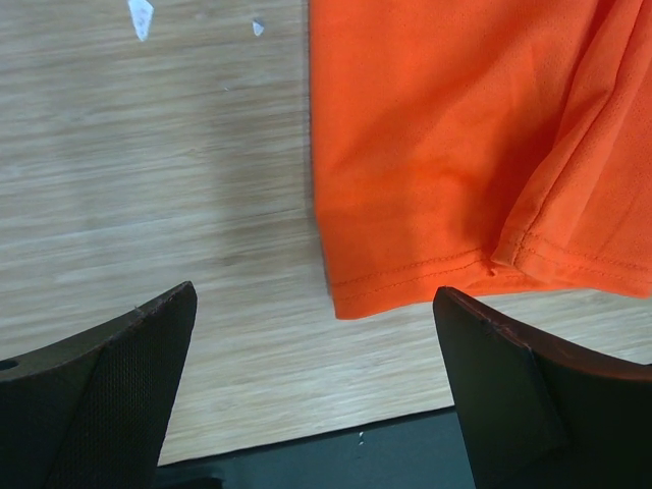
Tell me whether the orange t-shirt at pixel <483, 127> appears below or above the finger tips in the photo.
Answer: Above.
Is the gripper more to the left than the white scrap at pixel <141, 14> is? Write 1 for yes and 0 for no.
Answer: 0
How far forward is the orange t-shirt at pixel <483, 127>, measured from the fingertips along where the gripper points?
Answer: 7.7cm.
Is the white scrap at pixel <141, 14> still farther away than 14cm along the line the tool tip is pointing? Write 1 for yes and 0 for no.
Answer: 0
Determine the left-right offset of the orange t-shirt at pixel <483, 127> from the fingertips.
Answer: 7.6cm to the right.
